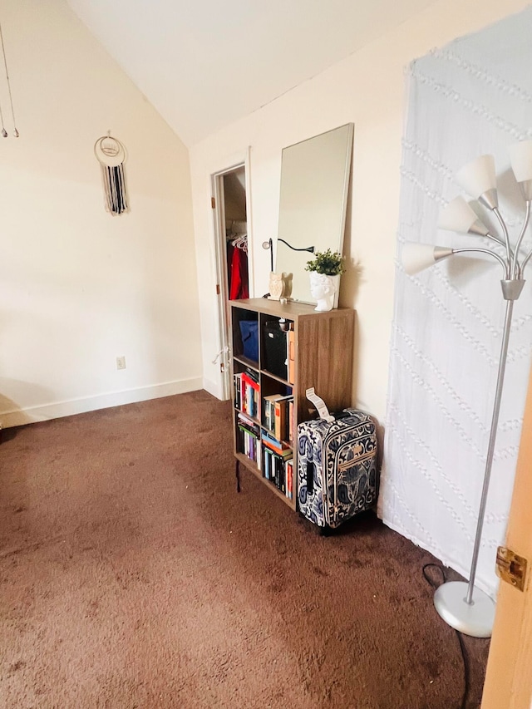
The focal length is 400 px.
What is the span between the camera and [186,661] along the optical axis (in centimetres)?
139

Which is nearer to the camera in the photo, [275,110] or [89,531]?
[89,531]

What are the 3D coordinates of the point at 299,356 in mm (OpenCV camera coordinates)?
(165, 8, 1957)

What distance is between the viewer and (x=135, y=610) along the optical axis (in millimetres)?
1590

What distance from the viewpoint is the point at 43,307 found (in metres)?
3.22

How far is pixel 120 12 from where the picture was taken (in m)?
2.50

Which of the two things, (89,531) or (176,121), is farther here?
(176,121)

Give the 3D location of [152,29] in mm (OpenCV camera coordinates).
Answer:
(-697, -1995, 2447)

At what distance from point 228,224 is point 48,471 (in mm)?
2629

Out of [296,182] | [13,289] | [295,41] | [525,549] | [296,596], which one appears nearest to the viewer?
[525,549]

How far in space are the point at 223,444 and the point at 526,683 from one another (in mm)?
2519

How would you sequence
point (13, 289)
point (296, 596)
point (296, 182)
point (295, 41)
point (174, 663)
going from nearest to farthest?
point (174, 663)
point (296, 596)
point (295, 41)
point (296, 182)
point (13, 289)

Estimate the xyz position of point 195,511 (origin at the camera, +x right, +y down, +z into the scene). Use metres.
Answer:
(-0.39, 0.86, 2.19)

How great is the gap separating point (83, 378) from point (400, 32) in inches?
127

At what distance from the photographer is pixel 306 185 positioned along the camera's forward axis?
7.33 ft

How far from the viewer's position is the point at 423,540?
1868 mm

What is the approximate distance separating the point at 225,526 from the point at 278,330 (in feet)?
3.47

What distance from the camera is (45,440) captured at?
9.97 ft

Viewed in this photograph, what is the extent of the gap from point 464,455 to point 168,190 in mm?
3150

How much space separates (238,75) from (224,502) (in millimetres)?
2522

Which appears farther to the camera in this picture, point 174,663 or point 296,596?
point 296,596

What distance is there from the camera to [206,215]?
3.49 meters

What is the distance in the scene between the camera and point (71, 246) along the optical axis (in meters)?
3.23
